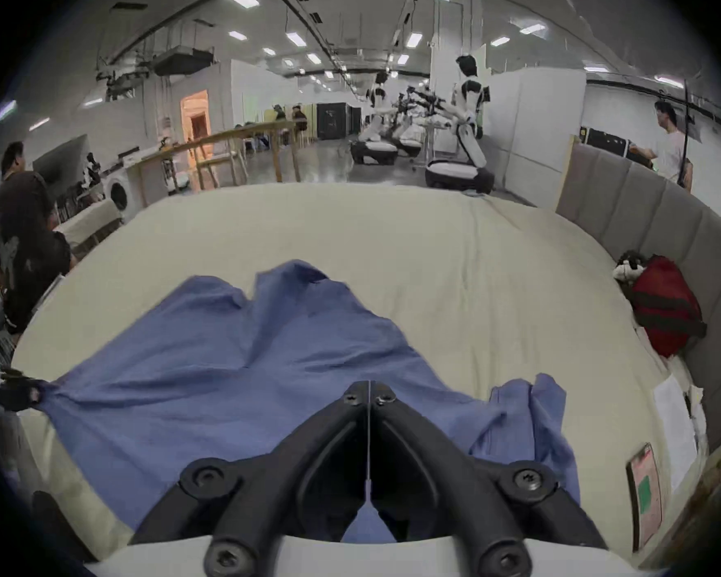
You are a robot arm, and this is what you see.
**Give me the depth of the spot at x=360, y=179.**
Approx. 2.669 m.

**Depth reading at the spot at x=234, y=194?**
Approx. 0.794 m.

**Is the spot at x=237, y=438 in excess of 0.08 m from the lens? Write 1 for yes and 0 for no.**
1

